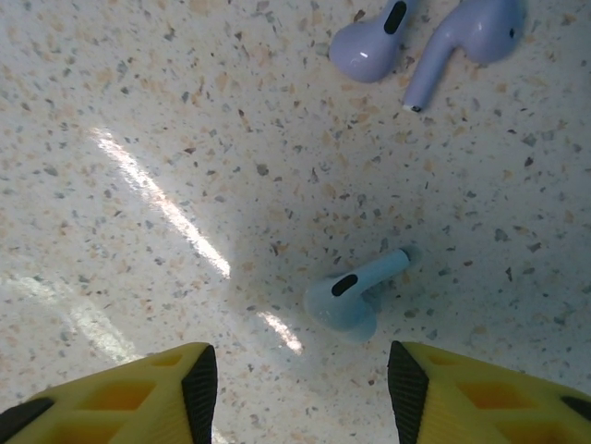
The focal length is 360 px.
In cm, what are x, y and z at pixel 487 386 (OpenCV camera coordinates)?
(3.7, 3.1, 6.9)

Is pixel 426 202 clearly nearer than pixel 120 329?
Yes

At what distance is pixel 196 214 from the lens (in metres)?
0.11

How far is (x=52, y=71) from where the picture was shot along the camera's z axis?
109mm

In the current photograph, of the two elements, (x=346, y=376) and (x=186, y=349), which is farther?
(x=346, y=376)

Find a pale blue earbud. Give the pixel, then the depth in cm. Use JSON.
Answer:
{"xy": [355, 294], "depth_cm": 10.6}

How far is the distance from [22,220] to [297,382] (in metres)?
0.11

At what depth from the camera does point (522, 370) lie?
0.11 meters

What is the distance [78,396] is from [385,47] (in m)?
0.10

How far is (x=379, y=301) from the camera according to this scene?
111 mm

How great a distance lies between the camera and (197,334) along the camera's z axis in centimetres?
12.3

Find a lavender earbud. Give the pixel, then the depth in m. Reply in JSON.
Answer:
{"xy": [369, 42], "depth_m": 0.084}

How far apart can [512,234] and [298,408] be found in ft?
0.29

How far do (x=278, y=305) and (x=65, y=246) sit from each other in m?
0.08

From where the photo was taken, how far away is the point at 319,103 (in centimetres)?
10.1

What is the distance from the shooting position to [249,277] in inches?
4.55

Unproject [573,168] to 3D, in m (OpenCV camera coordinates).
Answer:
(0.074, -0.015, 0.095)

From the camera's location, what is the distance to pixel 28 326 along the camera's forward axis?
13.3cm

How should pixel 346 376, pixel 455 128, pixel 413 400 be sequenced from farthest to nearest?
pixel 346 376 → pixel 455 128 → pixel 413 400
